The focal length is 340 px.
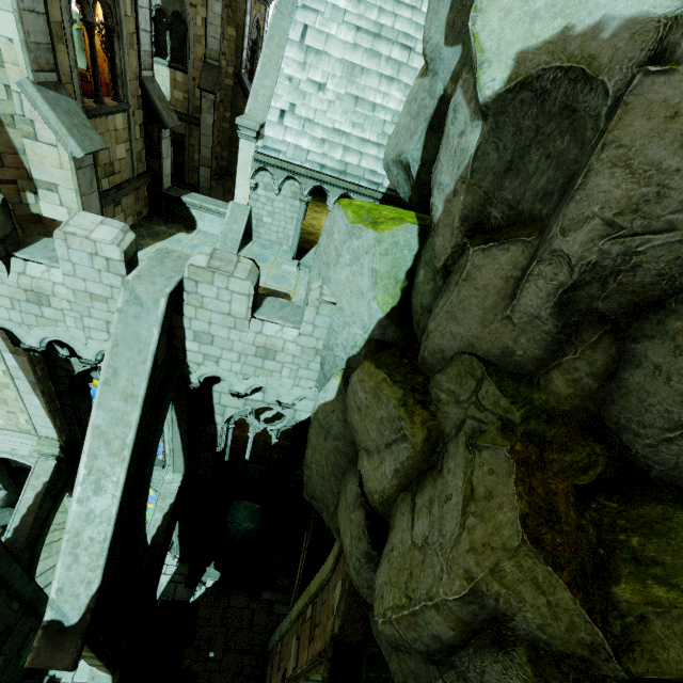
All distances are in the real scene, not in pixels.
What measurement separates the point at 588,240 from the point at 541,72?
1.78 metres

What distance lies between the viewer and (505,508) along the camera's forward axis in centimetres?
348

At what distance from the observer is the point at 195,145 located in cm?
1950

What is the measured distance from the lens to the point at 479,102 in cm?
382

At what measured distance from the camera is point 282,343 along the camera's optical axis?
7.68m

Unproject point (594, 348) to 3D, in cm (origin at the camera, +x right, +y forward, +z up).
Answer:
(281, 378, -8)

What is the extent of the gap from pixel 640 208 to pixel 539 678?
416cm

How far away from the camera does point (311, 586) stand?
10664 mm

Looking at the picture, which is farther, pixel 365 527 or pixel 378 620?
pixel 365 527

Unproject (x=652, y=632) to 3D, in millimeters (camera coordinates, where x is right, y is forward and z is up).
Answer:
(2551, 2801, -2385)

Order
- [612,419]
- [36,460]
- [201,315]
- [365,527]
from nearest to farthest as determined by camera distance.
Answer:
[612,419]
[365,527]
[201,315]
[36,460]

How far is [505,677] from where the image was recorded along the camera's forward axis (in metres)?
3.14

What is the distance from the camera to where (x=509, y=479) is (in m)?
3.61

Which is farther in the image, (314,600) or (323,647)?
(314,600)

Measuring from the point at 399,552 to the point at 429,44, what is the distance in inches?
343

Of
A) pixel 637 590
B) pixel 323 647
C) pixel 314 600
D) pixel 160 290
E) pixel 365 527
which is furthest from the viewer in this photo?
pixel 314 600

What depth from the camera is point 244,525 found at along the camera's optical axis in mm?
18578

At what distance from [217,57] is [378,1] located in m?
9.42

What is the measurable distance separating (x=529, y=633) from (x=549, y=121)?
512cm

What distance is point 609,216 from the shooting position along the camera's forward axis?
3164mm

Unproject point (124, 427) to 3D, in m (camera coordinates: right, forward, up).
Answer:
(-4.24, 6.66, -1.68)

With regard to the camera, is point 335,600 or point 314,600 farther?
point 314,600

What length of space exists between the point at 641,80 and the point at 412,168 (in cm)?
507
